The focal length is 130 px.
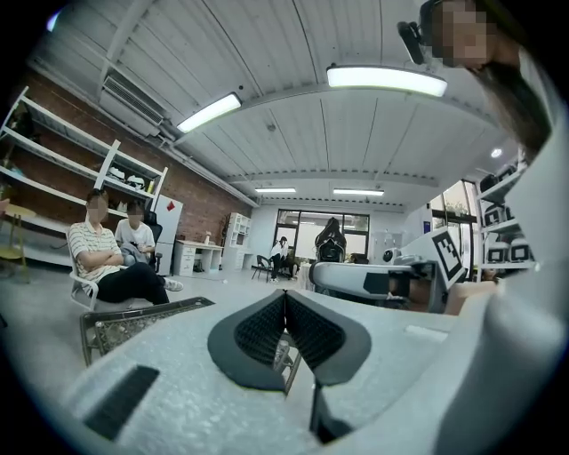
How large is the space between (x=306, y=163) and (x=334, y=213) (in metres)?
2.588

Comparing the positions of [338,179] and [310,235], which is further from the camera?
[310,235]

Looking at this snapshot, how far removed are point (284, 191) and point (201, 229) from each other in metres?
2.536

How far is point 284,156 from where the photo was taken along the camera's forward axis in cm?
267.9

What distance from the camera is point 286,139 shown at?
2.173m

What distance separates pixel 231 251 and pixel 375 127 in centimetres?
458.7

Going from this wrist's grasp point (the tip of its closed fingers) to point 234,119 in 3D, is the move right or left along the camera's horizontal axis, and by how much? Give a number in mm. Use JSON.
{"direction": "left", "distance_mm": 822}

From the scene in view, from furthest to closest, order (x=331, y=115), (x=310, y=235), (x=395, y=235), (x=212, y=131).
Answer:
(x=310, y=235) → (x=395, y=235) → (x=212, y=131) → (x=331, y=115)

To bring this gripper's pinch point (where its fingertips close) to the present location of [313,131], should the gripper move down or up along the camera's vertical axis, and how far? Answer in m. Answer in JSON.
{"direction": "up", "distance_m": 1.557}

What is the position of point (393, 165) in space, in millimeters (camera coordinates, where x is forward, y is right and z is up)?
(2130, 2201, 1187)

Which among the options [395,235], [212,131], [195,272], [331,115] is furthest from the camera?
[395,235]

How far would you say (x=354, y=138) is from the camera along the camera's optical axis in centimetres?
181.2

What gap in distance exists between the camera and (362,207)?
434.1 centimetres

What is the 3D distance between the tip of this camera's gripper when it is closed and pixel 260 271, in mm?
4694

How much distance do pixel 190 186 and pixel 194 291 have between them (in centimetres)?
250.3

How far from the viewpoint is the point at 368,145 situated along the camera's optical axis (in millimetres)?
1861

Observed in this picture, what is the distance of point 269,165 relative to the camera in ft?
10.115

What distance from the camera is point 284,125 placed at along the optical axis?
6.077 feet

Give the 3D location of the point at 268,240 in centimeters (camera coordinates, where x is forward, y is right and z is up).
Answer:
(508.6, -61.8, -61.2)

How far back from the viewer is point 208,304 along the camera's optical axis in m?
0.618

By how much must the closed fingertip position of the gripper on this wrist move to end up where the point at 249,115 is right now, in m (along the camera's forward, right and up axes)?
(1.597, -0.546, 1.739)

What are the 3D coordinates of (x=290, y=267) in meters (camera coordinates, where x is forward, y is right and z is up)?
(4.327, 0.204, -1.419)

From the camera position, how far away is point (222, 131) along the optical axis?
2.052 metres

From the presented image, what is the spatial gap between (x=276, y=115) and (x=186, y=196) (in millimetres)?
2734

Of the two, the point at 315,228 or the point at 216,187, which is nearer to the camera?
the point at 216,187

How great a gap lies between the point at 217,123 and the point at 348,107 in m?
1.899
